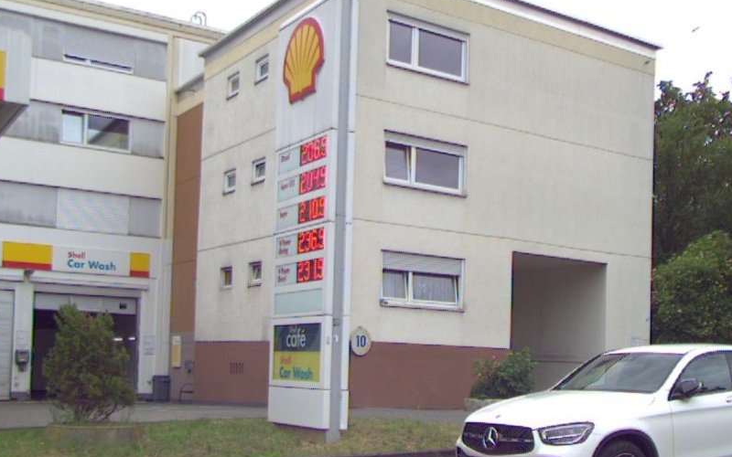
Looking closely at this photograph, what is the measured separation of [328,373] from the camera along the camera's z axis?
1193cm

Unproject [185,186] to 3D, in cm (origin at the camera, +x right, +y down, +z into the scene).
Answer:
(-619, -133, 3086)

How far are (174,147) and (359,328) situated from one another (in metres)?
14.2

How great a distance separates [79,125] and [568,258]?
1674 centimetres

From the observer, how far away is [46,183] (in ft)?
97.9

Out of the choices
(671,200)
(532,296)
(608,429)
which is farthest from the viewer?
(671,200)

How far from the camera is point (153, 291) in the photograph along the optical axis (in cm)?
3123

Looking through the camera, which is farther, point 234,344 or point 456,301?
point 234,344

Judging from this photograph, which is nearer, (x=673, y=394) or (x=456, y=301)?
(x=673, y=394)

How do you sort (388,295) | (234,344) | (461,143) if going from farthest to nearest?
1. (234,344)
2. (461,143)
3. (388,295)

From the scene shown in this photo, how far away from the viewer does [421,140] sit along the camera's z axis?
21928 millimetres

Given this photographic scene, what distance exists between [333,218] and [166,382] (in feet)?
66.4

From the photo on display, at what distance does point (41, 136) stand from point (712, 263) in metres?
24.3

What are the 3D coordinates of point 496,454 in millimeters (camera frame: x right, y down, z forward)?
(1200, 2016, 8196)

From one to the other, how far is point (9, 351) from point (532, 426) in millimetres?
24308

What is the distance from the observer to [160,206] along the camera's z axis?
31740 millimetres

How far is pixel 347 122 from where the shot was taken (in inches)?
493

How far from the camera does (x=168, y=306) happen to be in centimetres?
3123

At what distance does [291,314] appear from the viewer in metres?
12.6

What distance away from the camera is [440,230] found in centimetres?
2189

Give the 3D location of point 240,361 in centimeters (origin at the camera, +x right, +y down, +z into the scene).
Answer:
(-344, 350, 2422)

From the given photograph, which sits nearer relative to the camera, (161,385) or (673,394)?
(673,394)

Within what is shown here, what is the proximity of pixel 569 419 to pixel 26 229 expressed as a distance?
2483 centimetres
